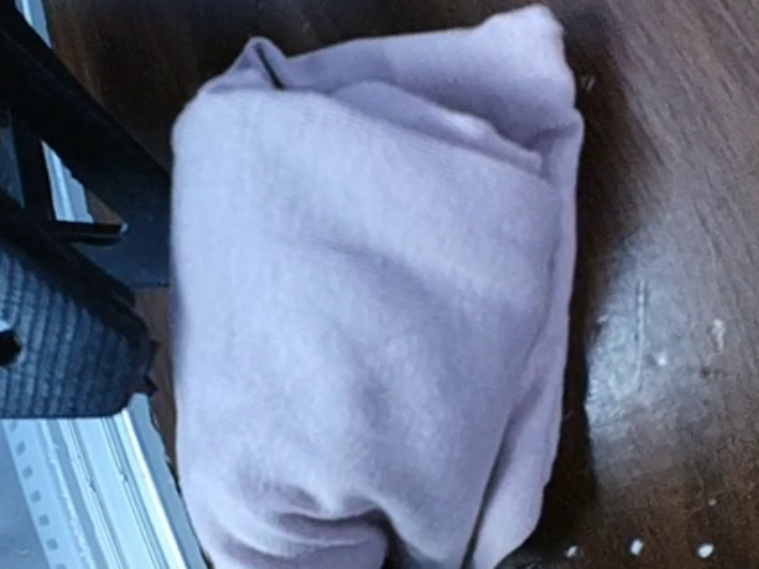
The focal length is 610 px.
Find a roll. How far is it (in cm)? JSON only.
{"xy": [370, 318], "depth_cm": 6.6}
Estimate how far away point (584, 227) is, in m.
0.07
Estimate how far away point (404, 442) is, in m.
0.07
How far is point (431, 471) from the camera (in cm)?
6.9
